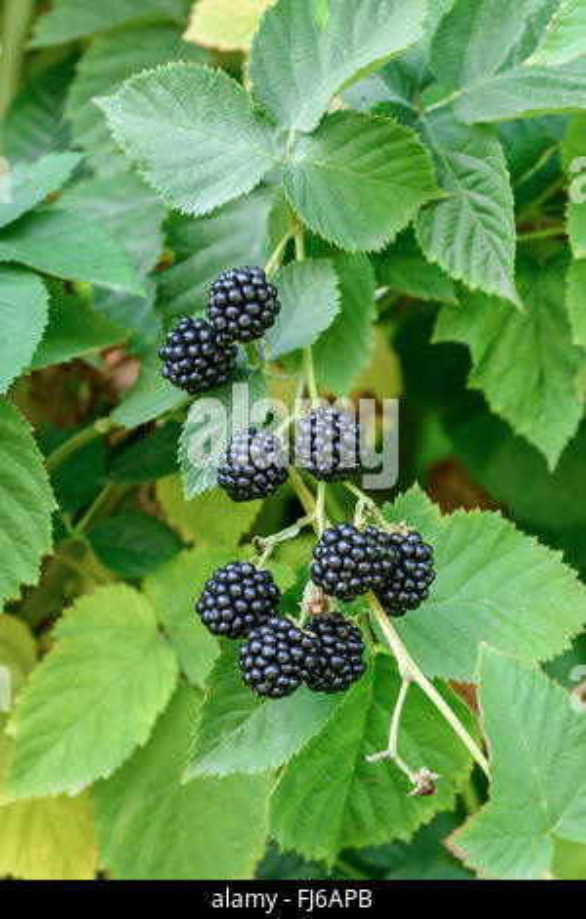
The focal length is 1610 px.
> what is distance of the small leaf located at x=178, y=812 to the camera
~51 cm
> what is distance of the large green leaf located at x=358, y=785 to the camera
~45 cm
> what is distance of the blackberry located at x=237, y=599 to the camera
~39 cm
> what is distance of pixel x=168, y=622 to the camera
~51 cm
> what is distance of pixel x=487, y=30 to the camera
~46 cm
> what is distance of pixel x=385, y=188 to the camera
~45 cm
